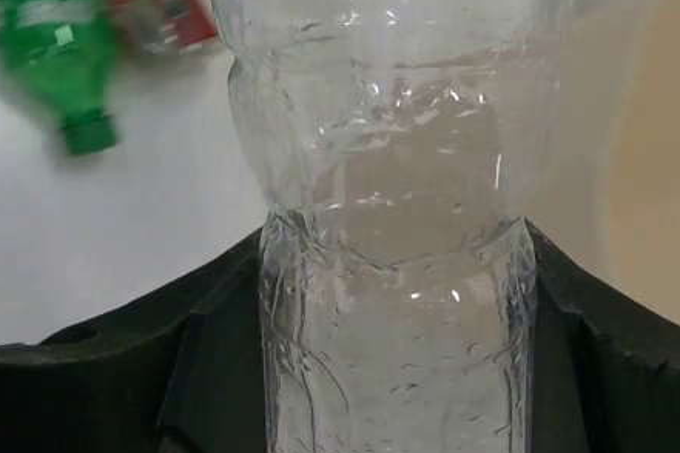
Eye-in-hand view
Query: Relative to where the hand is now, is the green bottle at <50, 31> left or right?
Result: left
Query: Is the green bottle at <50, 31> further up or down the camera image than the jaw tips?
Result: up
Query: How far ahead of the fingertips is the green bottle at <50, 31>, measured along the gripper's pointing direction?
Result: around 17.3 centimeters
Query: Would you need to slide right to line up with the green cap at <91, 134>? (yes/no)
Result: no
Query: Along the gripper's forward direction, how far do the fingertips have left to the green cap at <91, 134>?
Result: around 14.8 centimeters
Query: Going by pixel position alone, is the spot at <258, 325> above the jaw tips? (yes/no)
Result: no
